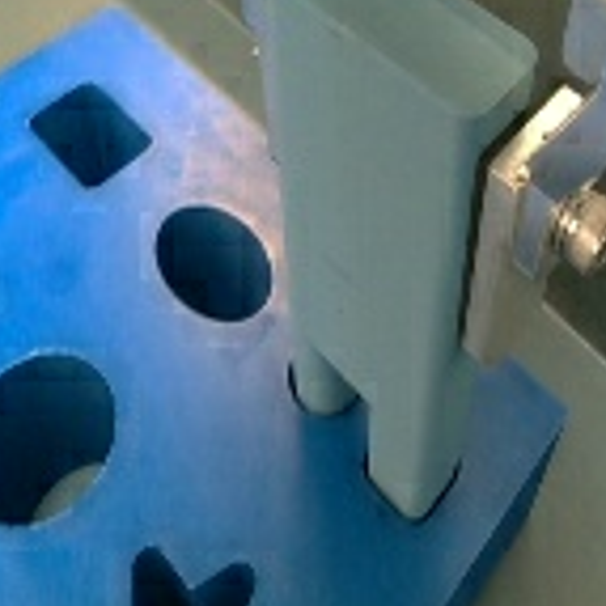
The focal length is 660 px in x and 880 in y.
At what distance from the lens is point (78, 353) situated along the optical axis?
0.208 meters

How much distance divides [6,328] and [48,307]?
0.043 ft

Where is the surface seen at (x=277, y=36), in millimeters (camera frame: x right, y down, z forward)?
(-4, -37, 125)

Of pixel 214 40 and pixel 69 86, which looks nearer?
pixel 69 86

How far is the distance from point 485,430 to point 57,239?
0.488ft

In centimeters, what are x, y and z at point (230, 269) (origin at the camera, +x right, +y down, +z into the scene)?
(-2.6, -0.9, 24.8)

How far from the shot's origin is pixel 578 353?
0.263 metres

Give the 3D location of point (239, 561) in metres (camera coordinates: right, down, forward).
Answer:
(-0.017, 0.051, 0.174)

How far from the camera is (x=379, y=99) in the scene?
11.2 cm

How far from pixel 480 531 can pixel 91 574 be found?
0.104 meters

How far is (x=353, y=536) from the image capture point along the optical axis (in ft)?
0.577

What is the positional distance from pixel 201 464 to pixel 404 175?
0.100m

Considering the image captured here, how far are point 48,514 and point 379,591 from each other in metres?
0.126

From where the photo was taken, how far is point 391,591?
0.552 ft

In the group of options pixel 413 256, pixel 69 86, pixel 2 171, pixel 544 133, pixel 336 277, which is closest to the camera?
pixel 544 133

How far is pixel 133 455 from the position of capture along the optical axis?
19.0cm

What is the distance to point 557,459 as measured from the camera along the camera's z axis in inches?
9.45

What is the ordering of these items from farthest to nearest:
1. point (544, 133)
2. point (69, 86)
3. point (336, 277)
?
point (69, 86) > point (336, 277) > point (544, 133)

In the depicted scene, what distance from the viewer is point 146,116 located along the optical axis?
10.32 inches

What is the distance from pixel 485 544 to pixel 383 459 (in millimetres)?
35

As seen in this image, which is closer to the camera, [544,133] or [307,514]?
[544,133]

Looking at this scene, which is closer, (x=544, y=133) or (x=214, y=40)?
(x=544, y=133)

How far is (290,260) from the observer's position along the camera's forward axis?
16.0 cm
